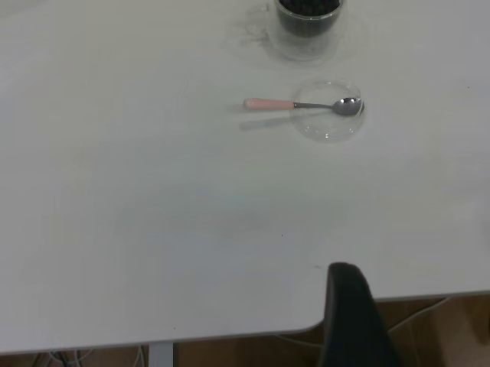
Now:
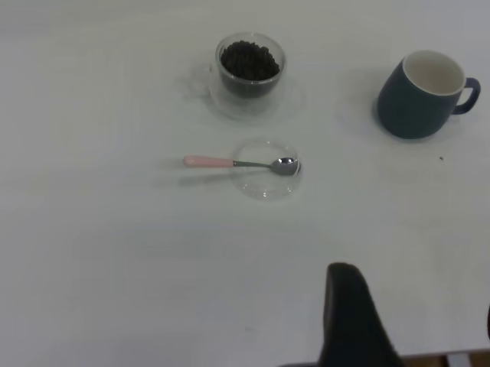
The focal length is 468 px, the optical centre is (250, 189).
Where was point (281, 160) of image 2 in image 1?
[343, 100]
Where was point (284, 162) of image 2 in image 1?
[346, 102]
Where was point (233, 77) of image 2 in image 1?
[291, 14]
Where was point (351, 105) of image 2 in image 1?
[418, 38]
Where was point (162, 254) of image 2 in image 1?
[227, 196]
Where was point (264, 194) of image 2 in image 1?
[326, 135]
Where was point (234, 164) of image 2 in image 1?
[295, 105]
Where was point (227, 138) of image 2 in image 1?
[286, 81]
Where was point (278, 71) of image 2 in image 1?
[338, 4]
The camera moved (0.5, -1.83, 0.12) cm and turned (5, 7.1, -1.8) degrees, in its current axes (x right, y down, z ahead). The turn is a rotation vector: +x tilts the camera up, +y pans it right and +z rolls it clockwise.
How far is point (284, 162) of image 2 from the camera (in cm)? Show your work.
In image 1: (346, 102)
Lens distortion: small
Corrected for the turn = (346, 102) rotated by (-5, -7.1, 1.8) degrees = (288, 147)
Shift in y = 147 - 162 = -15 px
Pixels from centre = 147 - 189 = -42 px
Depth = (focal length * move down - pixels from centre * move ahead) / shift = (468 * (-1.83) - (-42) * 0.12) / (-15) = (-856.44 - (-5.04)) / (-15) = -851.4 / (-15) = 56.8 cm
